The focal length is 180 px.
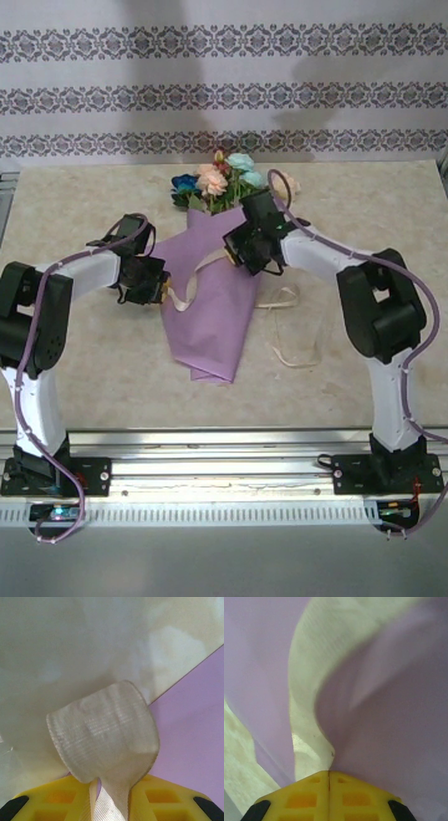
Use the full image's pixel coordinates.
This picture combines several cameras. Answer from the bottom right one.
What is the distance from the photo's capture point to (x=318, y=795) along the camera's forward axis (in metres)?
0.067

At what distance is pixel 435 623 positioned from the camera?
0.256 ft

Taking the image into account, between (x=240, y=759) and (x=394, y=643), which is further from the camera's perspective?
(x=240, y=759)

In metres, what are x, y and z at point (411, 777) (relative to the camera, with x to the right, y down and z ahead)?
(0.044, 0.040, 0.108)

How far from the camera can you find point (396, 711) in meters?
0.096

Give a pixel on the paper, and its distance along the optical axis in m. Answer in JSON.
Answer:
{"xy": [401, 713], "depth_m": 0.096}

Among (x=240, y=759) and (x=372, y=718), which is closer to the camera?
(x=372, y=718)

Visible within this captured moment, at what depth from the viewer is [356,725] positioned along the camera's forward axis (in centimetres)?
10.2

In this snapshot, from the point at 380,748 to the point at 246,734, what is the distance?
0.211 metres

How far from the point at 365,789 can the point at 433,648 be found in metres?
0.066

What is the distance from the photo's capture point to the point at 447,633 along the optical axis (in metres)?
0.078

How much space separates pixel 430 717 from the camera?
9.3 cm

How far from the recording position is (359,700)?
0.316ft

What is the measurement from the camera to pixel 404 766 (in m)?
0.106

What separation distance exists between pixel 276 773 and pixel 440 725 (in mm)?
215

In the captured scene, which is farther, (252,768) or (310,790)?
(252,768)

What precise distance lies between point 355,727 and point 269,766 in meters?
0.192

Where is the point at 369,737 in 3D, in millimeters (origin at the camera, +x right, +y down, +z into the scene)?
(19, 16, 104)
